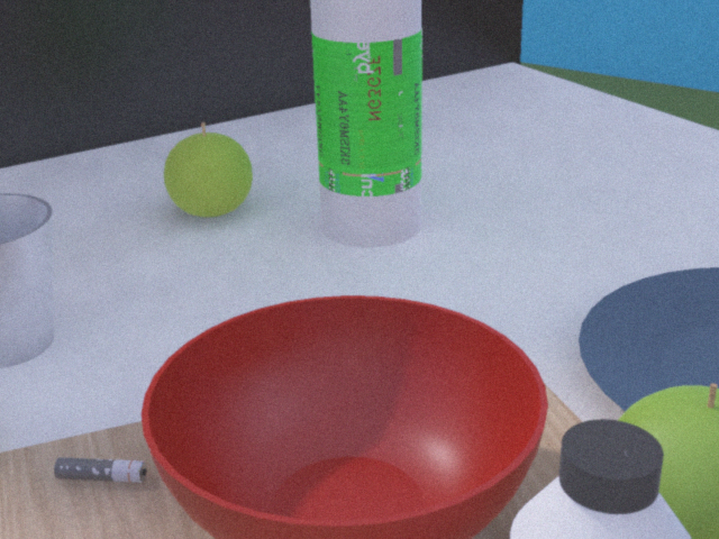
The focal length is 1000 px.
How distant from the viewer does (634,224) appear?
750 mm

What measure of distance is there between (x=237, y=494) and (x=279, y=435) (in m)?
0.045

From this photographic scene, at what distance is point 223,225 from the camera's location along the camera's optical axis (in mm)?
770

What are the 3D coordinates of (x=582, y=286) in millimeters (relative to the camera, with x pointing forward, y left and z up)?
(664, -147, -12)

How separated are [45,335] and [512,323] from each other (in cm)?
28.7

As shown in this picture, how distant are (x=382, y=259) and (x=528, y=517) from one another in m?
0.398

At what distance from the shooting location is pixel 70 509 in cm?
47.2

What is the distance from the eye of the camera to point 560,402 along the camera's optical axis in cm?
54.1

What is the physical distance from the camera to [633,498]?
295 mm

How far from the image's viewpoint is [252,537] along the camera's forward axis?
1.224 feet

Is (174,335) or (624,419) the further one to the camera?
(174,335)

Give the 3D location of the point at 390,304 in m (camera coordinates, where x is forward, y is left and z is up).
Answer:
(0.510, -0.016, -0.018)

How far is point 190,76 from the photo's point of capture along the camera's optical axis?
0.959 metres

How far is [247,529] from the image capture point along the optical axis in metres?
0.371

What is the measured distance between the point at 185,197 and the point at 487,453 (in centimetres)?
37.2

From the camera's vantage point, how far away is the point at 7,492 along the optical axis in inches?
19.06

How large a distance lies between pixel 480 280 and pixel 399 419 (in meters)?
0.194

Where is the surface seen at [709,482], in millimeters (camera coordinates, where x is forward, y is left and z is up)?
(384, -133, -81)

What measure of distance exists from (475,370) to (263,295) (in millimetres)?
216
